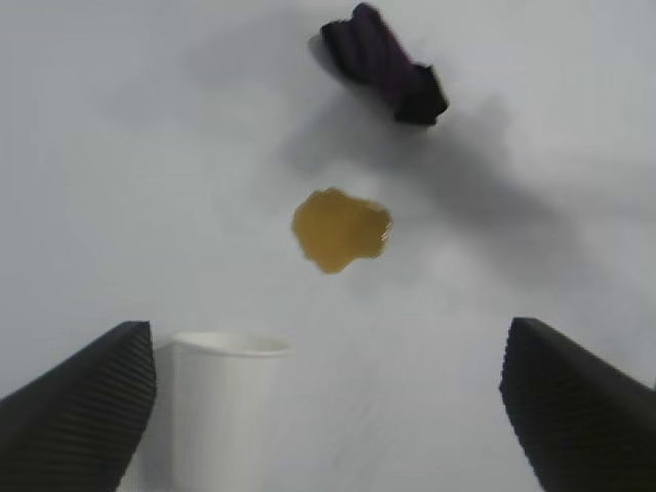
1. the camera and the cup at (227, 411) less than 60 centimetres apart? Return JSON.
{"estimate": true}
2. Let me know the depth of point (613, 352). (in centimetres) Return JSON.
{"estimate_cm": 43.9}
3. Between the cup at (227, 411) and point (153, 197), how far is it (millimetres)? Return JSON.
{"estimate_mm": 159}
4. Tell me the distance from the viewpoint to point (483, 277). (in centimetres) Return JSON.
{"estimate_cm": 43.0}
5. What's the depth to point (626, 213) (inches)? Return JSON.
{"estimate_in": 19.1}
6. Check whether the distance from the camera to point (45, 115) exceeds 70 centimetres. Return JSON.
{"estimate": false}
